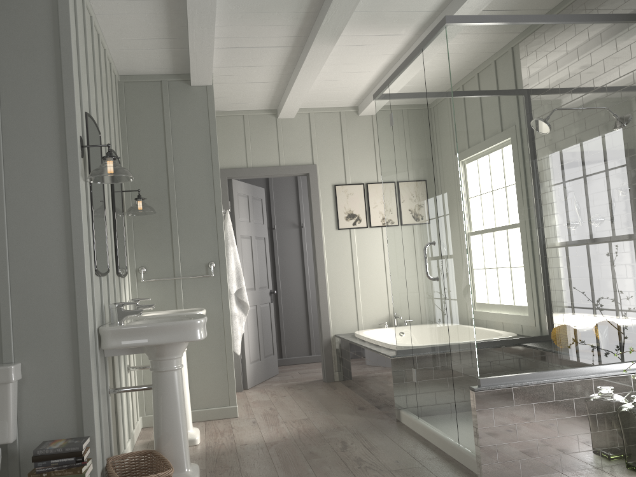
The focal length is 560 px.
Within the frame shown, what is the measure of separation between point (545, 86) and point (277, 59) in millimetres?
2120

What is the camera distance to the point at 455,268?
3055 millimetres

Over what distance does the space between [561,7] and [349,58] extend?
1527 mm

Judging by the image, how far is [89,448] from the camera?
8.23 feet

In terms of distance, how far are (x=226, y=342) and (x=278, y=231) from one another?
8.84 ft

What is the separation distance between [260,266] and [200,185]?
5.80 feet

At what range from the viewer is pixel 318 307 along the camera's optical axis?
5.69 meters

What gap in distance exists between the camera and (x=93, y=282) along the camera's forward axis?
9.05ft

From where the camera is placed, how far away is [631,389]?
2991 millimetres

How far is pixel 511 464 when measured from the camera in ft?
9.27

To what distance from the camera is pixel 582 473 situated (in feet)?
9.36

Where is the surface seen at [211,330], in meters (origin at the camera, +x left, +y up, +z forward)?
(0.85, -0.74, 4.42)

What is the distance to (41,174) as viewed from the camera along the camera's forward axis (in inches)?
102

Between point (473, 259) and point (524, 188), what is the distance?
0.47 m

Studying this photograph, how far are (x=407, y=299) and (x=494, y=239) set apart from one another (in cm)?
96

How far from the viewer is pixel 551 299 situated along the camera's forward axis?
2987mm

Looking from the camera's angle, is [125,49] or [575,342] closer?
[575,342]

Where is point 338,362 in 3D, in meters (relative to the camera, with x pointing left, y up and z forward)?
(-0.20, -1.23, 5.60)

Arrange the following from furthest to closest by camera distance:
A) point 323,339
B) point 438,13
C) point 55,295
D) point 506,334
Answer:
point 323,339, point 438,13, point 506,334, point 55,295

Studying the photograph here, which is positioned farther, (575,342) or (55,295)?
(575,342)

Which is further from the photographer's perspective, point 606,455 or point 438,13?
point 438,13

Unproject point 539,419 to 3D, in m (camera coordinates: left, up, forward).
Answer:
(-1.10, -0.90, 2.87)

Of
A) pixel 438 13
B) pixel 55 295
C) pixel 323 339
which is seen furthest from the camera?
pixel 323 339
